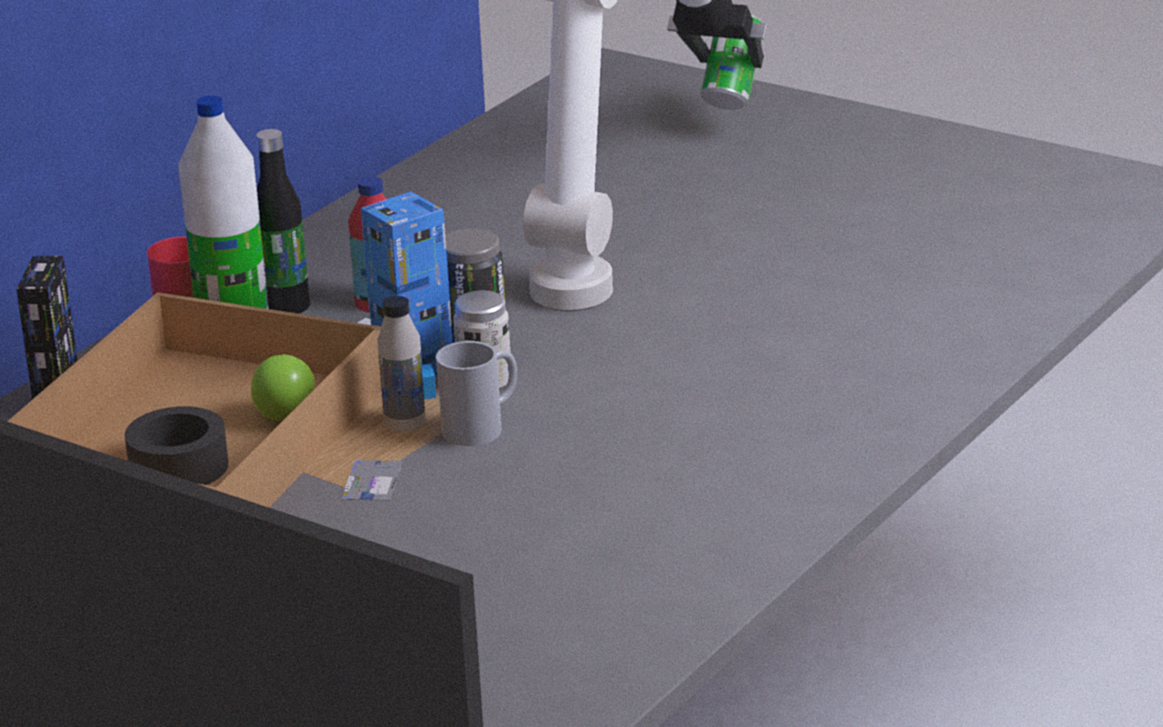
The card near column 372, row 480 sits 3.3 m from the camera.
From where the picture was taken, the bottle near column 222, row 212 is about 3.5 m away.
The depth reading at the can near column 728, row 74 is 4.0 m.
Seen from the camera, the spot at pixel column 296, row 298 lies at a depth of 3.7 m.
